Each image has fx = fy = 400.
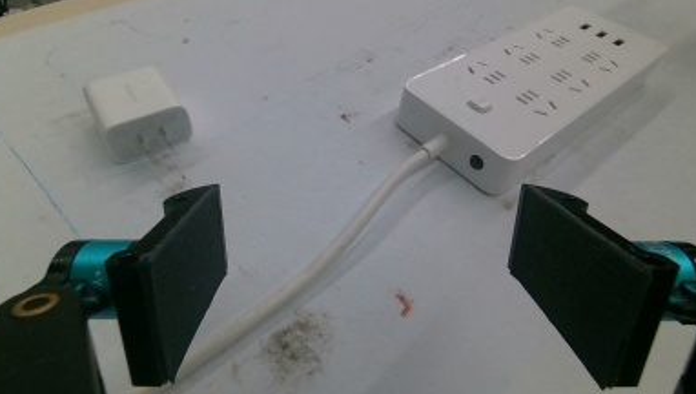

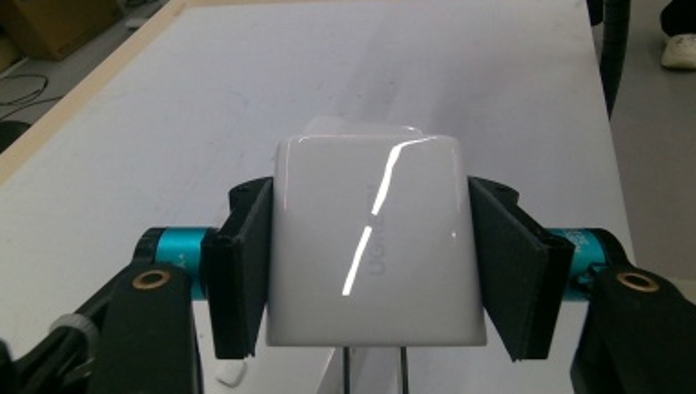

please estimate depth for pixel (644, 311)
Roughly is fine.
6cm.
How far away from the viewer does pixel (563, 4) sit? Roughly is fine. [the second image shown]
41cm.
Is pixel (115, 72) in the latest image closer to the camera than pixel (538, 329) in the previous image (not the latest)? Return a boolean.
False
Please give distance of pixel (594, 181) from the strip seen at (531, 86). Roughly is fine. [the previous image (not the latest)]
7cm.
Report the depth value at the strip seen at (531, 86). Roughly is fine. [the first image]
26cm.
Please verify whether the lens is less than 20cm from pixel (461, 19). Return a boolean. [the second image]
False
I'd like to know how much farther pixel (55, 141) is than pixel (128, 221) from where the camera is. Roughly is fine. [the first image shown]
3cm.
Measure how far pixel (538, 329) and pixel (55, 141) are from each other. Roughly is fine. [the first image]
29cm.
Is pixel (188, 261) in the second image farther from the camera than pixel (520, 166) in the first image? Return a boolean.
False
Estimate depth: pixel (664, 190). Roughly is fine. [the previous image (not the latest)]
25cm.
